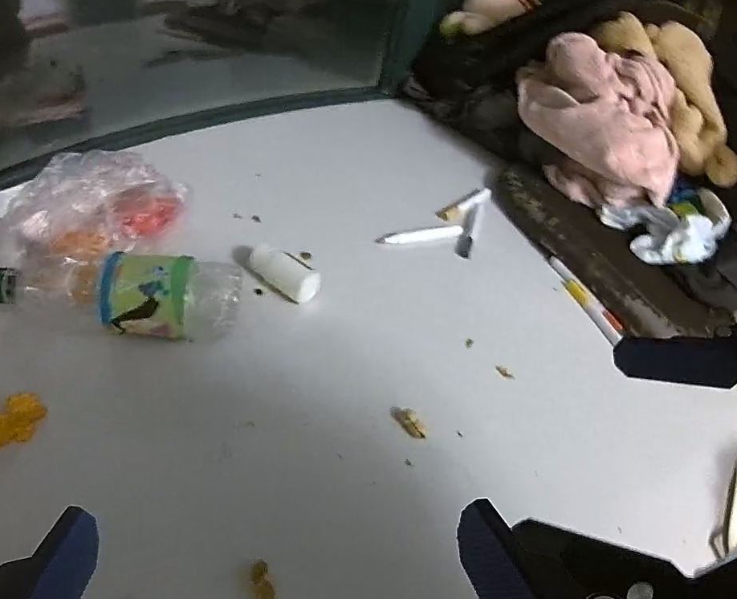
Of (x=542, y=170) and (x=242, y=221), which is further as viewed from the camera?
(x=542, y=170)

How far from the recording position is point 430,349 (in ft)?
1.457

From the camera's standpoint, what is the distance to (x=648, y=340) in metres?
0.174

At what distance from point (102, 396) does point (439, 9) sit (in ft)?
2.730

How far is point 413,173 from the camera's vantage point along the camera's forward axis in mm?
670

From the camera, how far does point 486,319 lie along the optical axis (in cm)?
49.3

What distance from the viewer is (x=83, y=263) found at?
351 millimetres

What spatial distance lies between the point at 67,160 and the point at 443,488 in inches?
16.84

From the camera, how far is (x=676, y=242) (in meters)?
0.587

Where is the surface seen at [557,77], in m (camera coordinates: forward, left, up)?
(0.653, -0.293, 0.336)

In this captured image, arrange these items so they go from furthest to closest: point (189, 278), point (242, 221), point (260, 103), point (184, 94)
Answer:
point (260, 103) > point (184, 94) > point (242, 221) > point (189, 278)

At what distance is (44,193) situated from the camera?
0.365 meters

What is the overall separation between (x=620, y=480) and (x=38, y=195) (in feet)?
1.921

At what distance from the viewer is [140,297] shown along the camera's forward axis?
0.340 metres

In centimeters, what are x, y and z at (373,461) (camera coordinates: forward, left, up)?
(34.9, -0.6, -11.7)

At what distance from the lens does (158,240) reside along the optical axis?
45.3 centimetres

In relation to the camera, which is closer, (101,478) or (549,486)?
(101,478)

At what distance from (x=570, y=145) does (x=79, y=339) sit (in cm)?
62.5

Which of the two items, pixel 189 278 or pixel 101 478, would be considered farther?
pixel 189 278

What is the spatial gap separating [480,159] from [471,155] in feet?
0.051

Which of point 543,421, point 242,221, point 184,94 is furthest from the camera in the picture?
point 184,94

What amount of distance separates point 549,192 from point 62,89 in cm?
64.6

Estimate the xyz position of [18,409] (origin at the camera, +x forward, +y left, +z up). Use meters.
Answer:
(0.294, 0.258, -0.075)
